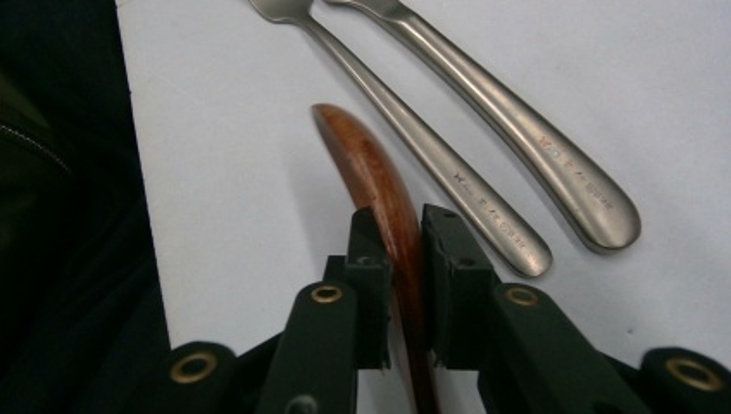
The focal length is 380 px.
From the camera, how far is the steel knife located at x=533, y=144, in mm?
121
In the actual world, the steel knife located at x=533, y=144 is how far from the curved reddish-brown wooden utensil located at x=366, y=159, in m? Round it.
0.06
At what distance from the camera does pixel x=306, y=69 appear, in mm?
141
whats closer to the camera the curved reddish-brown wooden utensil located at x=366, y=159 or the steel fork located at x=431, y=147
curved reddish-brown wooden utensil
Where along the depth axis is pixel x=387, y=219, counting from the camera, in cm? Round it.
9
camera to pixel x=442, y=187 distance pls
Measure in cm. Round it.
12
